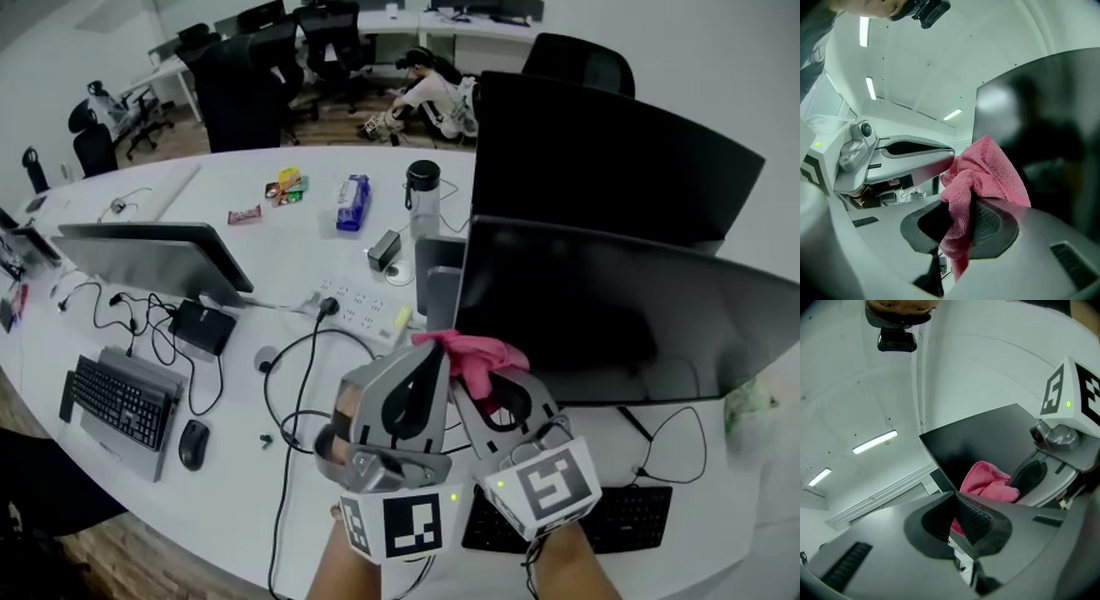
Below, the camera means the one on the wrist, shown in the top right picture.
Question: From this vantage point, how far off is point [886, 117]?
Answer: 344.5 centimetres

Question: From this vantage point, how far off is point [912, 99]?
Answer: 335.6 centimetres

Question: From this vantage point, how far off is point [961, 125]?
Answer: 483.8 centimetres

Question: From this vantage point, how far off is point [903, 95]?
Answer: 312.4 centimetres

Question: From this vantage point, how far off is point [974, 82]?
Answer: 217.6 centimetres

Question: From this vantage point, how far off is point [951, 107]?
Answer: 360.7 centimetres

